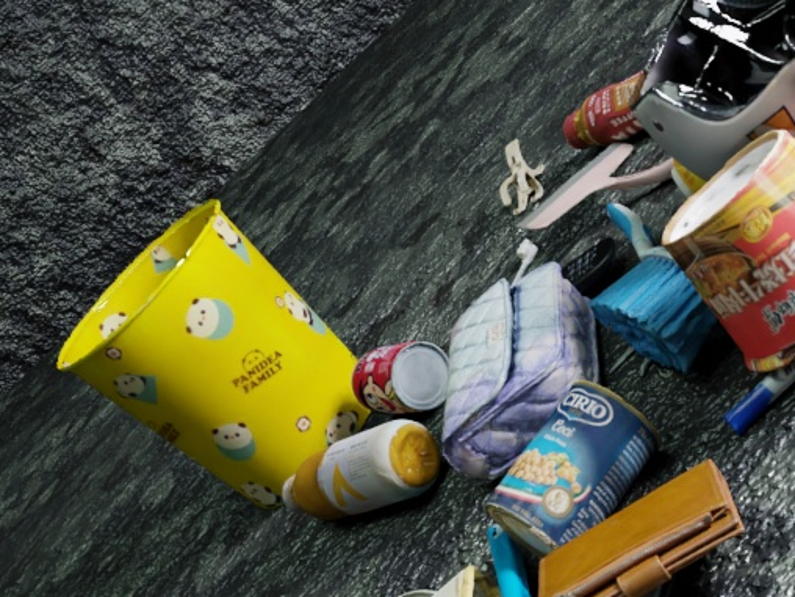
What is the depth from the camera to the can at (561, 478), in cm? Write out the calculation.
Edge pixels: (628, 402), (522, 544)
Physical size parallel to the image plane ≈ 12.1 cm
Size in pixels = √((628 - 522)² + (544 - 402)²) = 177 px
Focal length ≈ 1440 px
Depth = focal length × physical size / size in pixels = 1440 × 12.1 / 177 = 98.4 cm
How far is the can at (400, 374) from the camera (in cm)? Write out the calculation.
Edge pixels: (352, 378), (448, 378)
Physical size parallel to the image plane ≈ 9.2 cm
Size in pixels = 448 - 352 = 96 px
Depth = focal length × physical size / size in pixels = 1440 × 9.2 / 96 = 138.0 cm
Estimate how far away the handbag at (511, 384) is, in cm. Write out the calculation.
Edge pixels: (442, 451), (590, 306)
Physical size parallel to the image plane ≈ 17.3 cm
Size in pixels = √((590 - 442)² + (451 - 306)²) = 207 px
Depth = focal length × physical size / size in pixels = 1440 × 17.3 / 207 = 120.3 cm
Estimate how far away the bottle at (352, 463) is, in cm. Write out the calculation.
Edge pixels: (287, 503), (437, 445)
Physical size parallel to the image plane ≈ 14.4 cm
Size in pixels = √((437 - 287)² + (503 - 445)²) = 161 px
Depth = focal length × physical size / size in pixels = 1440 × 14.4 / 161 = 128.8 cm
